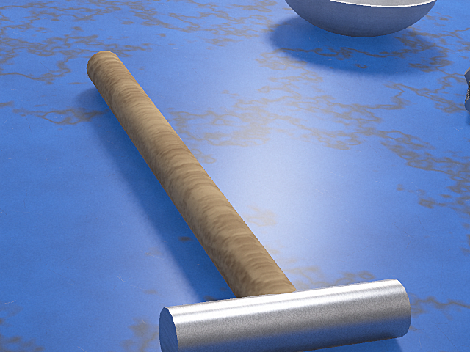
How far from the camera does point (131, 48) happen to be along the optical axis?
2.669ft

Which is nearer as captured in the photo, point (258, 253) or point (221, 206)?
point (258, 253)

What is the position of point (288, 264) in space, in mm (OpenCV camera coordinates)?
(28, 45, 536)

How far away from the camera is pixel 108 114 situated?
0.69 meters

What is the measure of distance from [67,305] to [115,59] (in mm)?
271

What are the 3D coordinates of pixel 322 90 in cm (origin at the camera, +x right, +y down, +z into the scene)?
(6.4, -6.3, 77.0)

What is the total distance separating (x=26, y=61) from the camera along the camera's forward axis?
2.511 feet

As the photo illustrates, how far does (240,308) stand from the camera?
44.6cm

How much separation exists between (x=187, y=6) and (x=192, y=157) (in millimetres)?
373

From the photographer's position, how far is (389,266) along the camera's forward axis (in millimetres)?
544

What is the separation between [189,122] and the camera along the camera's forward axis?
69.3cm

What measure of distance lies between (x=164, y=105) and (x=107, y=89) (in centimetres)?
4.8

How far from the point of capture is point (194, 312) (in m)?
0.44

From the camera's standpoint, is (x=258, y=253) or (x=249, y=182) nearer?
(x=258, y=253)

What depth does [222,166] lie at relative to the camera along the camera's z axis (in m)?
0.64

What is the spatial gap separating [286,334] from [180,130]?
10.09 inches

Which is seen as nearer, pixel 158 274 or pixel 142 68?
pixel 158 274
